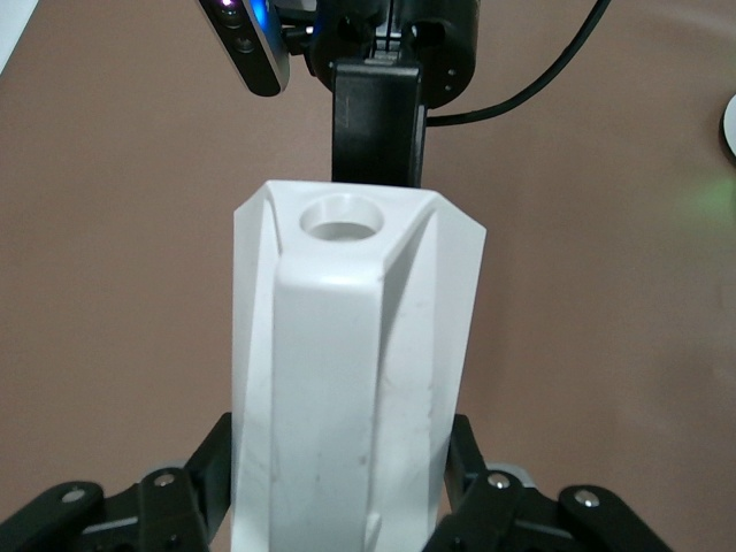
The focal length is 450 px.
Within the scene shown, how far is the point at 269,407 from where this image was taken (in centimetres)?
10.9

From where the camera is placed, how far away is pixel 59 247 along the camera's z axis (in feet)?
1.713

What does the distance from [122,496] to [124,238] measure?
487 mm

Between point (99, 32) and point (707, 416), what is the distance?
905mm

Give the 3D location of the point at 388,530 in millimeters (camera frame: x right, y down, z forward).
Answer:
(4, 68, 121)

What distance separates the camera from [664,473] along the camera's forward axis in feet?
1.713

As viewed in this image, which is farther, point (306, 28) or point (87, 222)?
point (87, 222)

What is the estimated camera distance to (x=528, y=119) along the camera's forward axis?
58.9cm

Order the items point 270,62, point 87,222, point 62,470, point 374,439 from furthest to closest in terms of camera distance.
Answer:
1. point 87,222
2. point 62,470
3. point 270,62
4. point 374,439

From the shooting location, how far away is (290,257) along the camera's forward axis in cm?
9.6

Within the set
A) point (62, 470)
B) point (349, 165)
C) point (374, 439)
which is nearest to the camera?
point (374, 439)

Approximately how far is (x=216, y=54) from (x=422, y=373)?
0.604 meters

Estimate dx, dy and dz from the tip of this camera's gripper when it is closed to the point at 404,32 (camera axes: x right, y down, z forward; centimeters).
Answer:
(2.4, -16.6, 2.2)

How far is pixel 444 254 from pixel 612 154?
1.905 ft

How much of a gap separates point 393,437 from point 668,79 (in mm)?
716

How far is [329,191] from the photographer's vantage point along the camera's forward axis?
119 mm

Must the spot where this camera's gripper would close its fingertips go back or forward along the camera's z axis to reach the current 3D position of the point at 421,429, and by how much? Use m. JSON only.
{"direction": "back", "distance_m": 0.045}

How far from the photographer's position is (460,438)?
5.37 inches

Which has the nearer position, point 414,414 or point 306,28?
point 414,414

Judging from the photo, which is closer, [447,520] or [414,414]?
[447,520]

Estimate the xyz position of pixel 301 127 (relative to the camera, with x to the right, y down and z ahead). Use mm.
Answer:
(-89, -197, 569)

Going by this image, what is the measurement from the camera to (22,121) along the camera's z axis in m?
0.546

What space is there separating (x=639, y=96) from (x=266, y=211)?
2.204 ft

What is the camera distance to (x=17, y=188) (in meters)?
0.531

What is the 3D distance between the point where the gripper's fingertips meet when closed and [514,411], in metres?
0.412

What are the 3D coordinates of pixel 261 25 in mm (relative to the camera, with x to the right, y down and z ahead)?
(-50, -115, 200)

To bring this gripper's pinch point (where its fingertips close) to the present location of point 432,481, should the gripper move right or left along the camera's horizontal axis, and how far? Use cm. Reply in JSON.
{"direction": "right", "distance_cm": 2.8}
